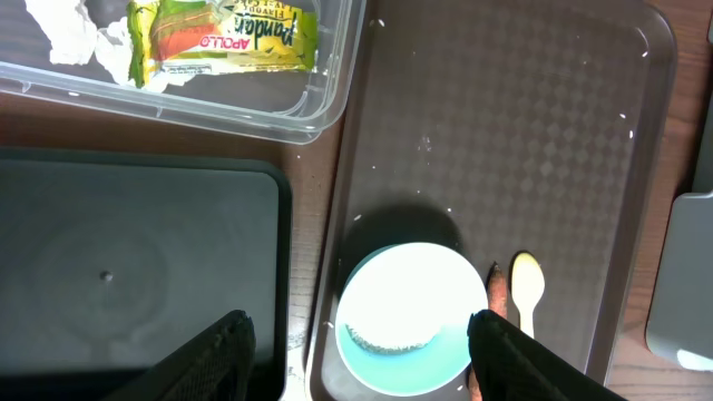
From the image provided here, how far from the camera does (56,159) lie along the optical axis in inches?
10.01

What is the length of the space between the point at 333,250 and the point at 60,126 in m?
0.218

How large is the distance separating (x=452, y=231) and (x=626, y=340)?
0.238 metres

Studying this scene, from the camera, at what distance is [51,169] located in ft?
0.835

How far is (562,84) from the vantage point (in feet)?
1.078

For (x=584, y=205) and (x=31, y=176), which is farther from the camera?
(x=584, y=205)

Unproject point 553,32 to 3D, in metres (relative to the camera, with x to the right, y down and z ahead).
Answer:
(0.174, -0.151, 0.322)

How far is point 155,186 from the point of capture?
0.882ft

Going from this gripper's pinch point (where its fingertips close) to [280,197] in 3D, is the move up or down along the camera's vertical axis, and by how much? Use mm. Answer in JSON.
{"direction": "up", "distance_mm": 36}

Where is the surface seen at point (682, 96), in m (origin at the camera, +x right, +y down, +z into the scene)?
(0.323, -0.105, 0.358)

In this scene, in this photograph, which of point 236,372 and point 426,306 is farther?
point 426,306

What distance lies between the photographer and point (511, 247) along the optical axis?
0.335 meters

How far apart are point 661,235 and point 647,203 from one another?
52mm

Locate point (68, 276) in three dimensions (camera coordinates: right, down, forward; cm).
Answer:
(-21.4, 5.6, 26.3)

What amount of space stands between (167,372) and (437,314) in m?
0.283

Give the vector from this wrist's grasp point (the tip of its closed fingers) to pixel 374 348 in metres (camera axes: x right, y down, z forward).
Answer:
(0.014, 0.092, 0.214)

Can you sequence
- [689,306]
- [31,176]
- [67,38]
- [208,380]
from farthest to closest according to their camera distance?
[689,306] → [31,176] → [67,38] → [208,380]

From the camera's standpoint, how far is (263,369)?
0.300 m

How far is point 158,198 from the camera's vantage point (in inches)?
10.63

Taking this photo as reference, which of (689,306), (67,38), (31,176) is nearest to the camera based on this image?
(67,38)

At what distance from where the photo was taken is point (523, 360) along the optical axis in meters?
0.067

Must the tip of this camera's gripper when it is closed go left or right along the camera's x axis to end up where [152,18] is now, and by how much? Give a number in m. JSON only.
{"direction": "left", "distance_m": 0.117}

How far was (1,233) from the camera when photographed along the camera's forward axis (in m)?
0.252

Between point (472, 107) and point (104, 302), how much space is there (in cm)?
33.4

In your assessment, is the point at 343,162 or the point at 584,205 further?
the point at 584,205

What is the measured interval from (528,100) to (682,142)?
184 mm

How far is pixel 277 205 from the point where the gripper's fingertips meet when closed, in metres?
0.205
